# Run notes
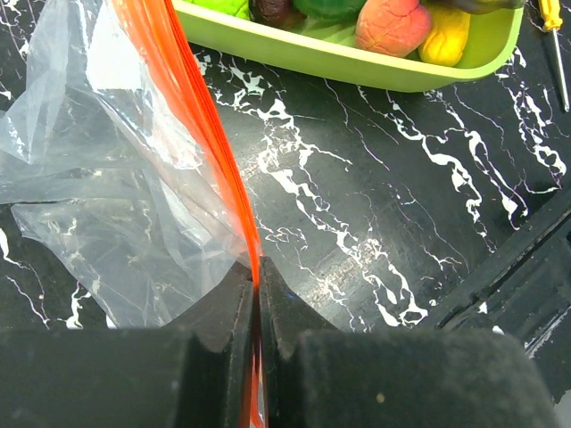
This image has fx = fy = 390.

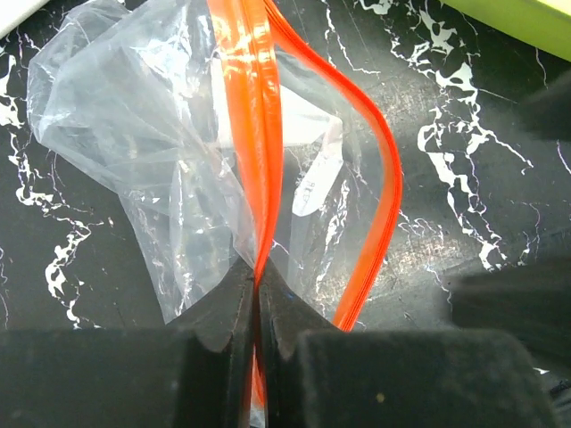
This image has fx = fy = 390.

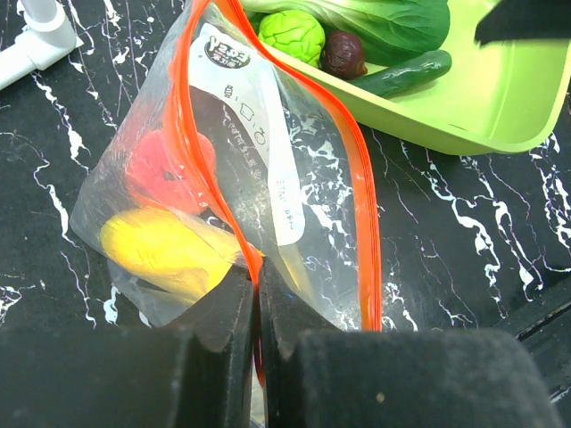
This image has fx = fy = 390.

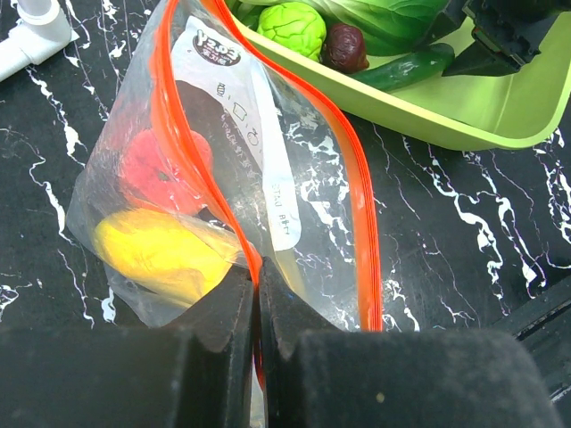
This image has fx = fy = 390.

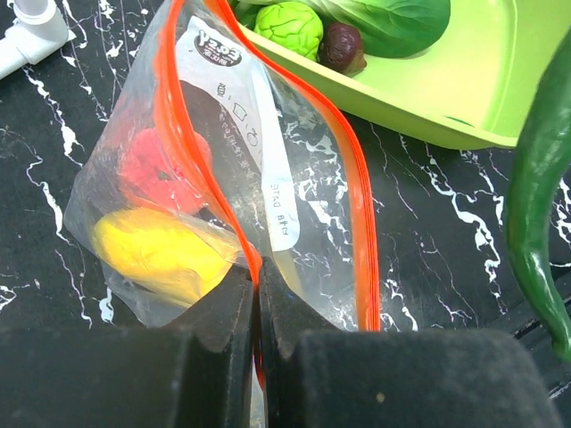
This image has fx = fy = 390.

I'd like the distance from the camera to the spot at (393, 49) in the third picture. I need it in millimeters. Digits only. 422
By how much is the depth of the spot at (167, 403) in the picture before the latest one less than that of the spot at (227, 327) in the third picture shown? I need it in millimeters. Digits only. 48
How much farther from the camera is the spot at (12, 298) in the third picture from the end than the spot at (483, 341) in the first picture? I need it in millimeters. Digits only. 281
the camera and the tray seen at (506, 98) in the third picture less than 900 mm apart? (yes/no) Yes
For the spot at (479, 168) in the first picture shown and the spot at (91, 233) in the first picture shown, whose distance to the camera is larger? spot at (479, 168) in the first picture shown
